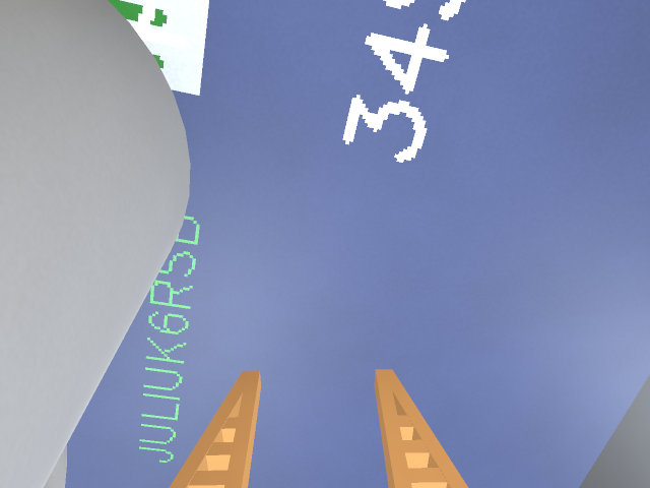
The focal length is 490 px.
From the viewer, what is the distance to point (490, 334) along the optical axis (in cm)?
13.4

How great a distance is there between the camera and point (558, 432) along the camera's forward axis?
15.1 centimetres

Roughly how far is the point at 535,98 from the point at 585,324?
0.066 m

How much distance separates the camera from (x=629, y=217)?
0.394 ft

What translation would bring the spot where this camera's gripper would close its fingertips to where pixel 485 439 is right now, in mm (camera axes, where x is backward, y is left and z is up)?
(-43, -52, -31)

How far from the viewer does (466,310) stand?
0.130 m

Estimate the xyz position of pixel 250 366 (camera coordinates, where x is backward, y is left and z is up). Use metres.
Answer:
(-0.134, 0.021, -0.034)

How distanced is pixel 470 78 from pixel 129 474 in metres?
0.148

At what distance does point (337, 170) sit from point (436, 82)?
0.093 feet

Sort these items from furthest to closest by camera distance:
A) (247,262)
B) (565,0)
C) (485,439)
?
(485,439) → (247,262) → (565,0)

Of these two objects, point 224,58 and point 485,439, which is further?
point 485,439

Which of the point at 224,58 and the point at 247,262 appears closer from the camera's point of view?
the point at 224,58

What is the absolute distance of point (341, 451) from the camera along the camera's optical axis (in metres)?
0.150

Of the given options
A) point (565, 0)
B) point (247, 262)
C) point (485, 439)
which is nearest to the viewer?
point (565, 0)

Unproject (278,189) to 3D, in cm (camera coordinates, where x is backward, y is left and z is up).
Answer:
(-11.3, 1.1, 1.3)

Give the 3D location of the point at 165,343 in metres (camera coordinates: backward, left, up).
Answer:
(-0.130, 0.043, -0.026)

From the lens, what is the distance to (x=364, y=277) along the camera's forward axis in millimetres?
124

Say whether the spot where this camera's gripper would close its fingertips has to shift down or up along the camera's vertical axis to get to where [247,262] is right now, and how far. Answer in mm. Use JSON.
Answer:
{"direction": "up", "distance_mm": 25}

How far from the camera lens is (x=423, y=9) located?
98 mm

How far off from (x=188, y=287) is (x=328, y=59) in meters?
0.064

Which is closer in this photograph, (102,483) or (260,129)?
(260,129)

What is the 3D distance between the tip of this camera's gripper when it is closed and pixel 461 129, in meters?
0.064

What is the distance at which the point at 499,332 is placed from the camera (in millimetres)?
134

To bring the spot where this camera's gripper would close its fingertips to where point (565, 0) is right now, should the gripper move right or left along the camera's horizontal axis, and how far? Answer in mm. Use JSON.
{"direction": "right", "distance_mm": 50}

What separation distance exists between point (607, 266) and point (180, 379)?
119mm

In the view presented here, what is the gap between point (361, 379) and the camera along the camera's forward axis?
13.8 cm

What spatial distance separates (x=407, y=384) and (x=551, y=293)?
1.85 inches
